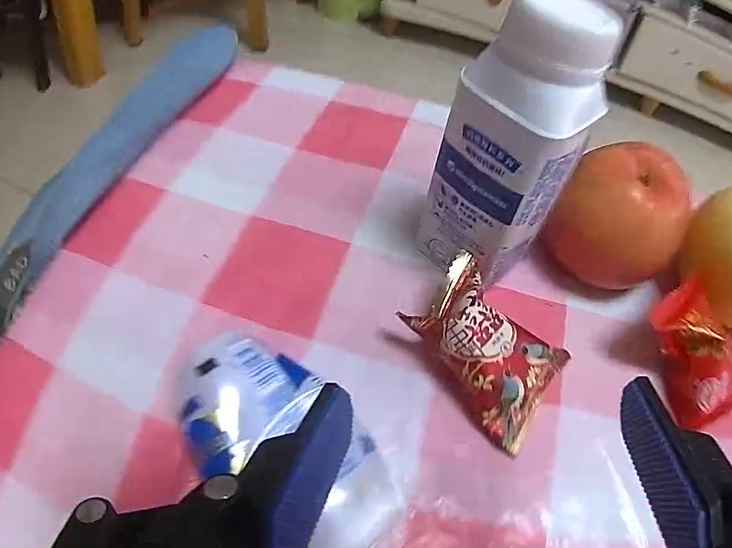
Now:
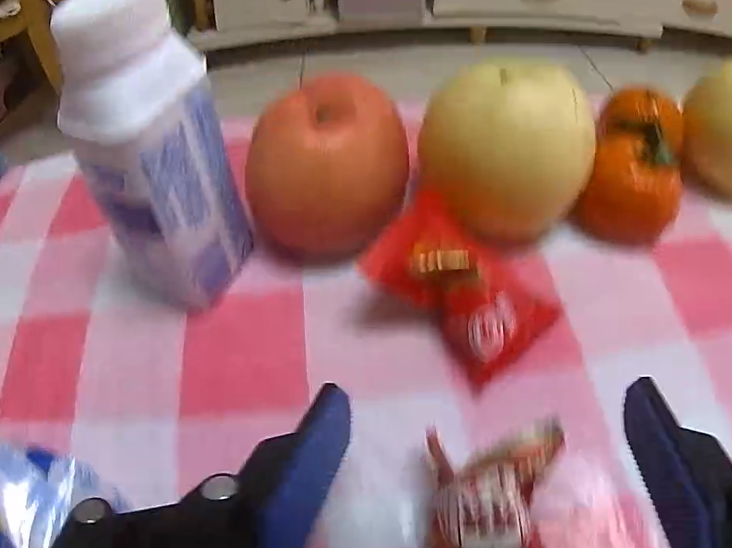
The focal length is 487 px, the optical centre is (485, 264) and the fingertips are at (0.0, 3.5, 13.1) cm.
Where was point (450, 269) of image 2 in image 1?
[711, 340]
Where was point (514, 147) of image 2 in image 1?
out of view
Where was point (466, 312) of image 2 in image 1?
[703, 374]
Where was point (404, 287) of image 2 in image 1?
[671, 340]
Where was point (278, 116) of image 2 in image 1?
[614, 163]
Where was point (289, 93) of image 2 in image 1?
[623, 146]
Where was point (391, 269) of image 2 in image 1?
[672, 323]
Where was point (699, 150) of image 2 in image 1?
out of view
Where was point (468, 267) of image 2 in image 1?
[720, 343]
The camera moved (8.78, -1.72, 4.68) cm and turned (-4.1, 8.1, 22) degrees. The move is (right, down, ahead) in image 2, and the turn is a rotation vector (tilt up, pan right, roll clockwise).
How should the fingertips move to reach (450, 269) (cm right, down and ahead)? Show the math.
In image 1: (711, 340)
Lens distortion: too large to triangulate
Estimated depth ≈ 17.1 cm
Right of the camera = (x − centre x) × depth / focal length = (450 − 485) × 17.1 / 487 = -1.2 cm
Down from the camera = (y − centre y) × depth / focal length = (269 − 264) × 17.1 / 487 = 0.2 cm
From the fingertips = (right, down, depth) − fingertips = (-1.2, 0.2, 17.1) − (0.0, 3.5, 13.1) = (-1.2, -3.3, 4.0) cm
Between the fingers? no
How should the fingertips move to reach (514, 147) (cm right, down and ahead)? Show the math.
In image 1: out of view, so can't triangulate
Estimated depth ≈ 18.7 cm
Right of the camera = (x − centre x) × depth / focal length = (514 − 485) × 18.7 / 487 = 1.1 cm
Down from the camera = (y − centre y) × depth / focal length = (147 − 264) × 18.7 / 487 = -4.5 cm
From the fingertips = (right, down, depth) − fingertips = (1.1, -4.5, 18.7) − (0.0, 3.5, 13.1) = (1.1, -8.0, 5.6) cm
Between the fingers? no
